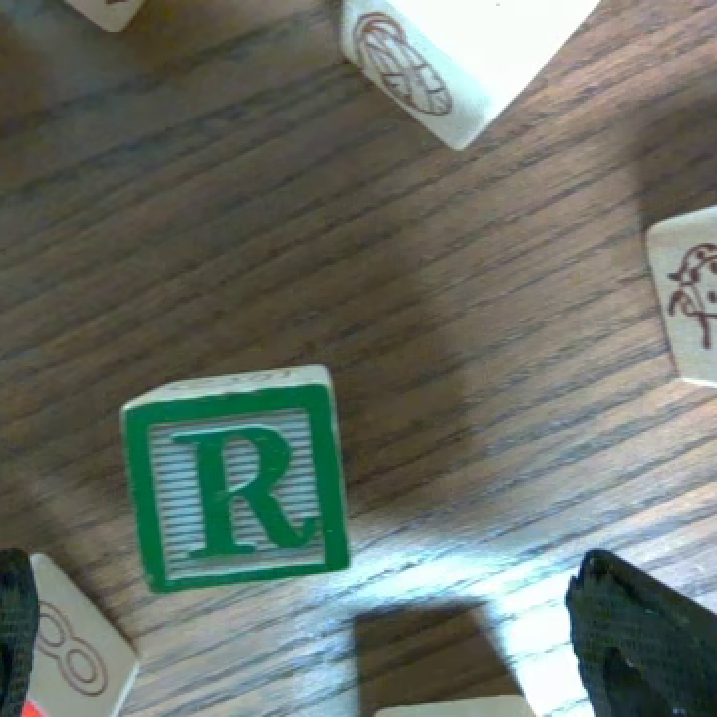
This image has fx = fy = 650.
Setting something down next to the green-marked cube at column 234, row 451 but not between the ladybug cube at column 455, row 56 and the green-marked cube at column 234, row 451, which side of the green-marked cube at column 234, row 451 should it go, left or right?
Left.

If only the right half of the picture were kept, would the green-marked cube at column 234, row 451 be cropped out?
Yes.

